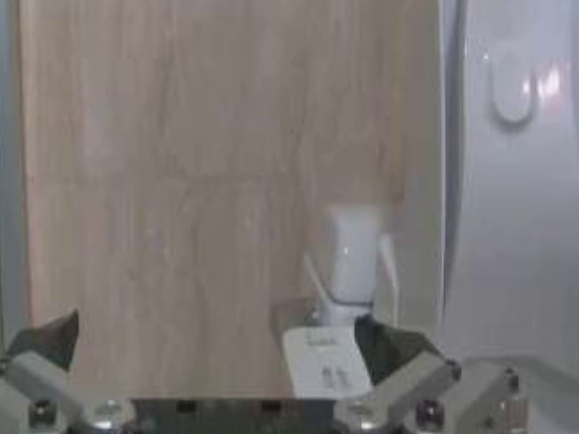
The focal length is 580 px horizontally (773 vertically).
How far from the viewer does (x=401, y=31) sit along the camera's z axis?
2.555 ft

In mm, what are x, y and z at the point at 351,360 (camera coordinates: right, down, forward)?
(54, 98, 559)

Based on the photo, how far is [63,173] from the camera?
0.723 metres

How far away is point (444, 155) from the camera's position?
0.441 meters

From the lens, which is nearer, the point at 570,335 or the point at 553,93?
the point at 553,93

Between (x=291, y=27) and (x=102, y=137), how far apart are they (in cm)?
26.9

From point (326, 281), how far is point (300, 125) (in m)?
0.187

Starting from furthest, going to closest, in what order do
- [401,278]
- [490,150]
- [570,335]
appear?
[401,278] → [570,335] → [490,150]

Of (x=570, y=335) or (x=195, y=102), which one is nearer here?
(x=570, y=335)

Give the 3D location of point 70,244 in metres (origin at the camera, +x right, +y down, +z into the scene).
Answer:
(-0.291, 0.028, 0.737)

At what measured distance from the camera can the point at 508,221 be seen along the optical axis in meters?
0.443

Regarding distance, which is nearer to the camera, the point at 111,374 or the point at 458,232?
the point at 458,232

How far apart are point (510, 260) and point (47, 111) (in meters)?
0.551

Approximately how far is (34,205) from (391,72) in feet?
1.604

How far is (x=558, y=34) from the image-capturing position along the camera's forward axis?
1.448ft

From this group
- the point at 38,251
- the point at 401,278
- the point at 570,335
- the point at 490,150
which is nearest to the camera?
the point at 490,150

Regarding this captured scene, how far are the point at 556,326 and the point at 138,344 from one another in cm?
50.6

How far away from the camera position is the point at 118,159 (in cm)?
73.3

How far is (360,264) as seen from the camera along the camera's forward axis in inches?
24.41

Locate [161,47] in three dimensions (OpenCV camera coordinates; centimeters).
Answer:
(-16.6, -16.5, 72.1)

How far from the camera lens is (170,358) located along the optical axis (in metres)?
0.784

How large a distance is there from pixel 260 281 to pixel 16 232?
32.5 centimetres

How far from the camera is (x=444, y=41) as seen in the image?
1.462 feet
